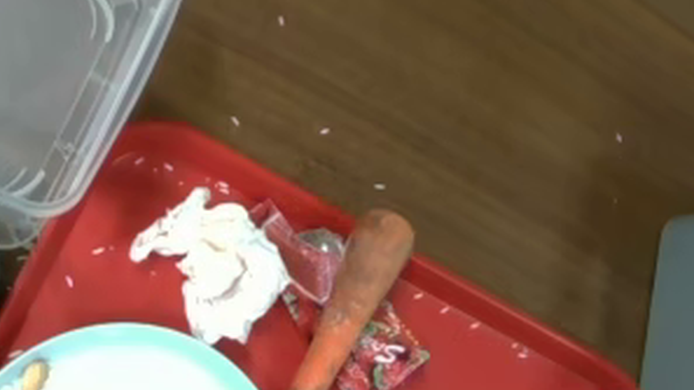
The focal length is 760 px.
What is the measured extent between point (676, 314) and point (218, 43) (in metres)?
0.363

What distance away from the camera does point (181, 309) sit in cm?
42.0

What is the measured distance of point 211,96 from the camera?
0.465 m

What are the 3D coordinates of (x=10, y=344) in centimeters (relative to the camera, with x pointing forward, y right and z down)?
(37.0, -17.3, 7.7)

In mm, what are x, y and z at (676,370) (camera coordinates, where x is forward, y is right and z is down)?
(542, 213, 115)

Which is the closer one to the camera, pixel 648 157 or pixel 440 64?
pixel 440 64

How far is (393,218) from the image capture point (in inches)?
17.52

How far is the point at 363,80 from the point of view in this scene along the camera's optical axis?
1.703ft

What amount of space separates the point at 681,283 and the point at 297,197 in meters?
0.289

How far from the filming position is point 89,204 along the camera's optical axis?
40.9cm

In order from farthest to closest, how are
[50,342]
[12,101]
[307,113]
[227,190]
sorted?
1. [307,113]
2. [227,190]
3. [12,101]
4. [50,342]

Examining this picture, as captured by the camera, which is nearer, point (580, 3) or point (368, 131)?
point (368, 131)

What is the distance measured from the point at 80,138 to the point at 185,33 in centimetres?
10.0

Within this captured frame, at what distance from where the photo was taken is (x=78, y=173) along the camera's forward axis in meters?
0.313

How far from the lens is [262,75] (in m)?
0.485

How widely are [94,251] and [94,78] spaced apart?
0.339 ft

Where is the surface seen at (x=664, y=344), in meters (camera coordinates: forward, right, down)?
(0.559, 0.213, 0.101)

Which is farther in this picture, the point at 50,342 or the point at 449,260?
the point at 449,260

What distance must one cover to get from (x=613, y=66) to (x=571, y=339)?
0.757 feet

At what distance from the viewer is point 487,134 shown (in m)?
0.556

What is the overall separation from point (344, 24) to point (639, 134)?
0.836ft

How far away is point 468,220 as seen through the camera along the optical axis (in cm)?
52.9

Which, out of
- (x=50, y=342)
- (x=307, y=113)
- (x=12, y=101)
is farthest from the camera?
(x=307, y=113)
